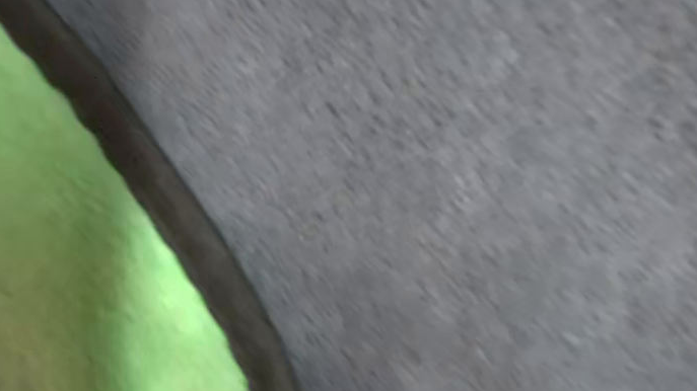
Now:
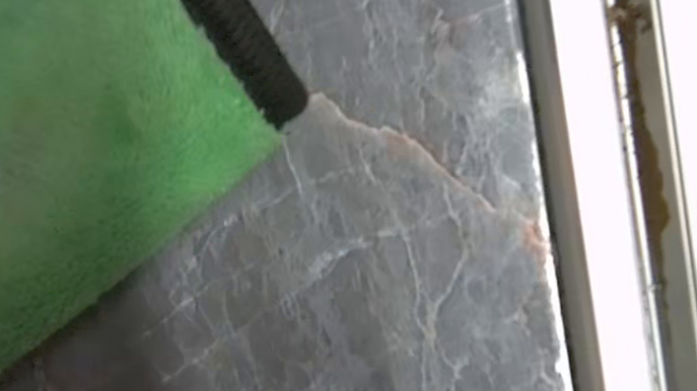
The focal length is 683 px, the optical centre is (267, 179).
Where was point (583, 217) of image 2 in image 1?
out of view
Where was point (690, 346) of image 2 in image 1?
out of view
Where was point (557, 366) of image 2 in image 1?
out of view
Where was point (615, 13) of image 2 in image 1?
out of view
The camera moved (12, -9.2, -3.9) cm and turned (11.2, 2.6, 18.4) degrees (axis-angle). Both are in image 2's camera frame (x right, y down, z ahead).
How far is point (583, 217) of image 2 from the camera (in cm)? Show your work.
Same point in image 1: out of view, so can't triangulate
Depth: about 12.4 cm
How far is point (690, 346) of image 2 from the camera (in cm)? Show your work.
Same point in image 1: out of view, so can't triangulate
Depth: about 12.4 cm
